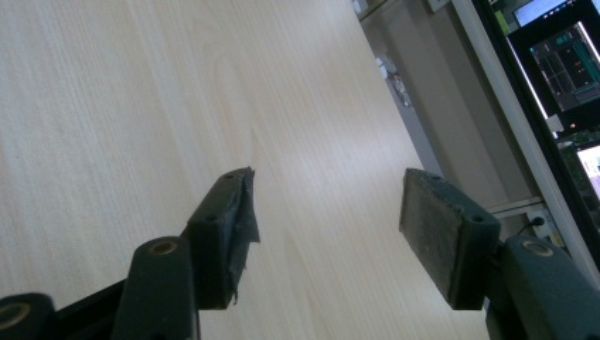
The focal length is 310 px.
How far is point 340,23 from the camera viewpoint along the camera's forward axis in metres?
0.47

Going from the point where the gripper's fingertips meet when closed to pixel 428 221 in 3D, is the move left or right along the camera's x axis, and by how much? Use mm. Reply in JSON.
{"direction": "right", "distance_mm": 27}

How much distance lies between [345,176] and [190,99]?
0.18 metres

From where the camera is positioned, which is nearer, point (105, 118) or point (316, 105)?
point (105, 118)

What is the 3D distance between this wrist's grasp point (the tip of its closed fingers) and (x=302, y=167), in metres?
0.17

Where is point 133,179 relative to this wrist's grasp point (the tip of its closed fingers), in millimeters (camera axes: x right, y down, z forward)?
(-103, -1, 63)

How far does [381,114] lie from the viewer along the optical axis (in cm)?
46.3

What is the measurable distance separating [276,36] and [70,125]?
9.04 inches

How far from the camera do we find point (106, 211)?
0.16m

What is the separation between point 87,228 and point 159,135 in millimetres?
70

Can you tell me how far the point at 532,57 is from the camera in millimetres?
1456

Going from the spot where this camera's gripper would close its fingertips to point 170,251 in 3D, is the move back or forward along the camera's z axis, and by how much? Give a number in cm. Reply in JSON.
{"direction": "back", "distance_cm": 4.8}

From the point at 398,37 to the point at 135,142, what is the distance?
4.181 feet

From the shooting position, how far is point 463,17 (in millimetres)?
1031

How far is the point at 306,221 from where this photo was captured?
10.48 inches

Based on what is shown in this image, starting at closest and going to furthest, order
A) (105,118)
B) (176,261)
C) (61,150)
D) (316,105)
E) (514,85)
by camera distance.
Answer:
(176,261) < (61,150) < (105,118) < (316,105) < (514,85)

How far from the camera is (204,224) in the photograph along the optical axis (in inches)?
2.76

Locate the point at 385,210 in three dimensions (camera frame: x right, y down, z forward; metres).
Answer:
(0.104, 0.049, 0.372)

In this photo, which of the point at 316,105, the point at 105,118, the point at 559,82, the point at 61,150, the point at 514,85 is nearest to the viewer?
the point at 61,150

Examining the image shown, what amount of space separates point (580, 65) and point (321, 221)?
172.9 centimetres

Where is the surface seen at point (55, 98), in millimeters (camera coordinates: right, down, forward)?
(-128, -37, 160)

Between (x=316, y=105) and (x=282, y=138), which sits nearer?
(x=282, y=138)

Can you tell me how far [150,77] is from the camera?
0.673 ft

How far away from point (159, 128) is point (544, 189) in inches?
40.67

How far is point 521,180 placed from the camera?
3.093ft

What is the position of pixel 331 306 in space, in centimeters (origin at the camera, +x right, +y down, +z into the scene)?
(2.7, 11.3, 25.4)

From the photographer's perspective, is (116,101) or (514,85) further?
(514,85)
